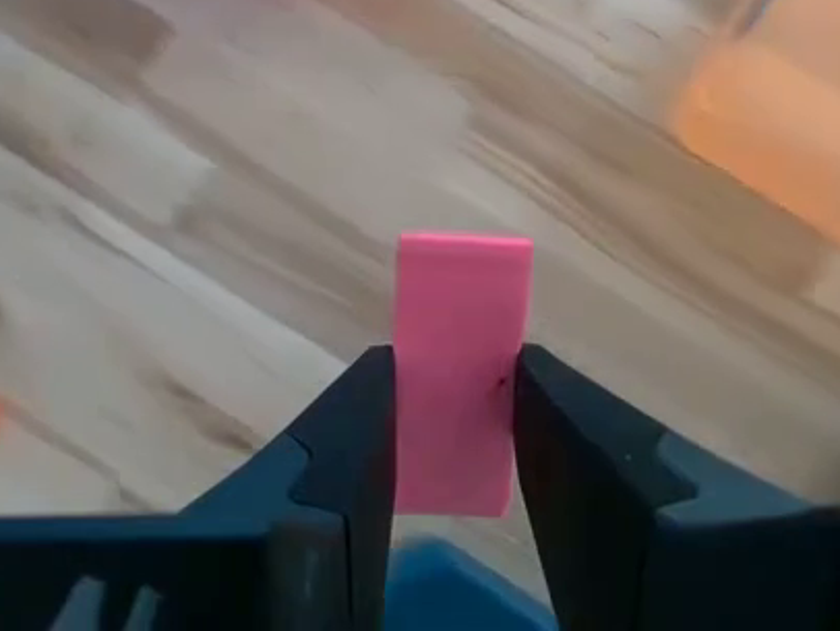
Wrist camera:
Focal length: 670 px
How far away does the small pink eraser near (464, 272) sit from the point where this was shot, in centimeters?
Depth: 9.7 cm.
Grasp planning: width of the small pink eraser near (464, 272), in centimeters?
Around 1.7 cm, I'd say.
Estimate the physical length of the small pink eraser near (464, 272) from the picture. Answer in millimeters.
I make the small pink eraser near (464, 272) about 44 mm.
